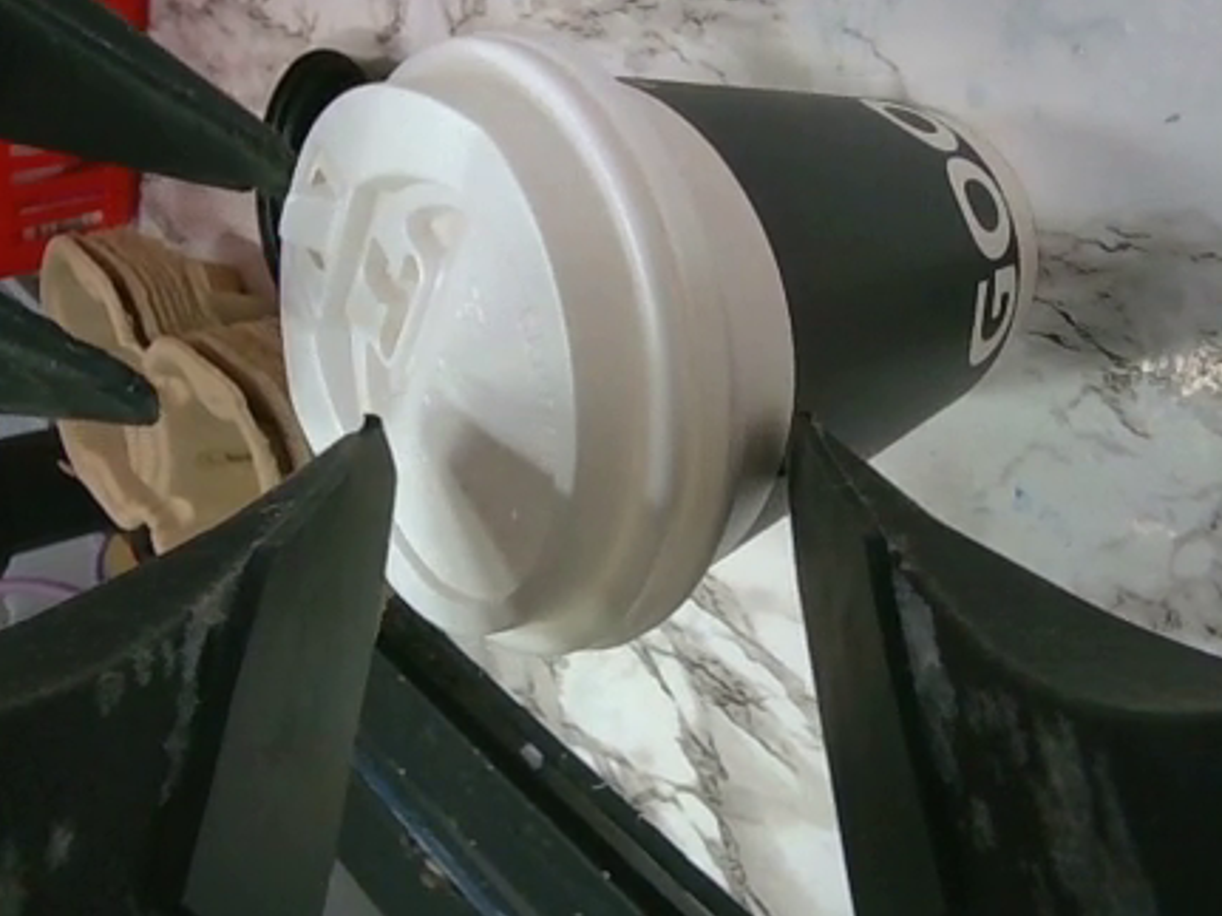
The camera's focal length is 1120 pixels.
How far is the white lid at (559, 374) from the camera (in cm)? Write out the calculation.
Actual size ≈ 7.7 cm
Endpoints: (389, 80), (685, 593)
Size in the image = sqrt((685 - 389)^2 + (593 - 80)^2) = 592 px
Depth = focal length * actual size / size in the image = 1120 * 7.7 / 592 = 14.6 cm
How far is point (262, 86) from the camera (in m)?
0.43
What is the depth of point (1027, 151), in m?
0.22
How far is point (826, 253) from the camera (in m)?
0.16
